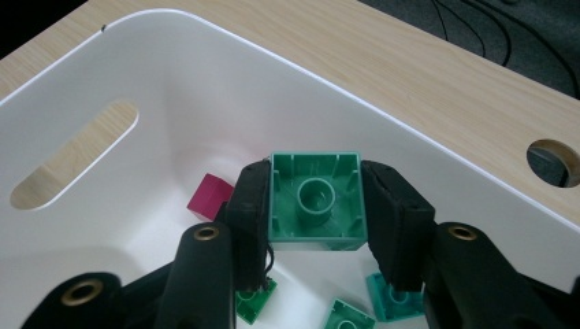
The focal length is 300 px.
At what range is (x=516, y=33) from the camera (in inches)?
47.95

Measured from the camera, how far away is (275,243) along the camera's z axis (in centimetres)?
8.9

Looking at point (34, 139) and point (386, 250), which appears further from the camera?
point (34, 139)

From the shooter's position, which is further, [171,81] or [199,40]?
[171,81]

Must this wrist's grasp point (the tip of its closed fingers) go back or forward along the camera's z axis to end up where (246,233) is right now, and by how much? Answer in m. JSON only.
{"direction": "back", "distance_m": 0.039}

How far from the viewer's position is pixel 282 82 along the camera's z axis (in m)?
0.15

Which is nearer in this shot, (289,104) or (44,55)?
(289,104)

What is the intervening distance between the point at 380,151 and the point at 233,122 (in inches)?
4.79

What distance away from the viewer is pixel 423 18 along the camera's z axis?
4.142 ft

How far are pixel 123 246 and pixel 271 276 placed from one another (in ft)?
0.40

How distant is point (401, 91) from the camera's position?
0.31 meters

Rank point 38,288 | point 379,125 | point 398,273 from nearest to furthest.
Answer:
point 398,273 < point 379,125 < point 38,288

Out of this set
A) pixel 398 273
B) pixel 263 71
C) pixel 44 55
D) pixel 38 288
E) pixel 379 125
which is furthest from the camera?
pixel 44 55

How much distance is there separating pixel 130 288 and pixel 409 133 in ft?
0.36

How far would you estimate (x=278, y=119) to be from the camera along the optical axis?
0.18 m

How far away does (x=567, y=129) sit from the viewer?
29.1cm

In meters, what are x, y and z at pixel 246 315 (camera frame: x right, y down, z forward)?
(-0.029, 0.105, 0.205)

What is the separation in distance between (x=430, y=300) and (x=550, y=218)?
74 mm

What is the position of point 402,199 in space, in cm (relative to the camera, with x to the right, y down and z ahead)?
(2.9, 0.9, 7.6)

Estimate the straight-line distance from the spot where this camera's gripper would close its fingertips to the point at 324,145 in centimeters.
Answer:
6.7

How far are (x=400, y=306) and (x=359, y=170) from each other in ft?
0.50

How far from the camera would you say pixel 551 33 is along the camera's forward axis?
1.21 m

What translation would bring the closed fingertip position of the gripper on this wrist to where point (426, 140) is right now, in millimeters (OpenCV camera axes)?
(46, -16, 7)

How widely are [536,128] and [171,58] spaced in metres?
0.34

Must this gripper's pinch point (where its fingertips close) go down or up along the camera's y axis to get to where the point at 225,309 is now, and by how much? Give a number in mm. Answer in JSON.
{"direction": "down", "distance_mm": 17}

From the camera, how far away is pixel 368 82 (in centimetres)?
31.8

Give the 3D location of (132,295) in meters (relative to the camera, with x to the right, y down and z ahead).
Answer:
(-0.033, 0.027, 0.062)
